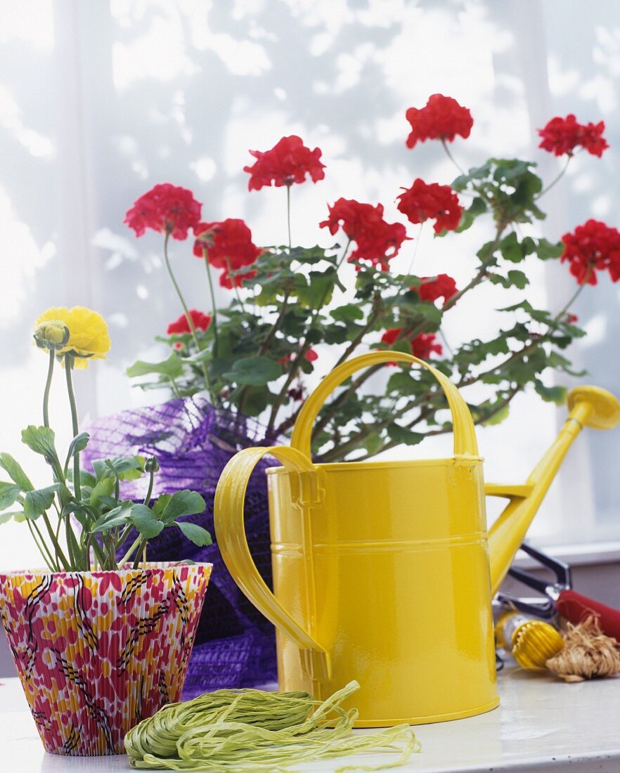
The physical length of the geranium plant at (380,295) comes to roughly 51.4 cm.
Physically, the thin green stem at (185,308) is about 16.6 cm in length.
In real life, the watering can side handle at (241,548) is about 15.8 cm long.
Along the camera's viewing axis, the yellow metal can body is 91.9 cm out.
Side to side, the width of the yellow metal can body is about 19.6 cm.
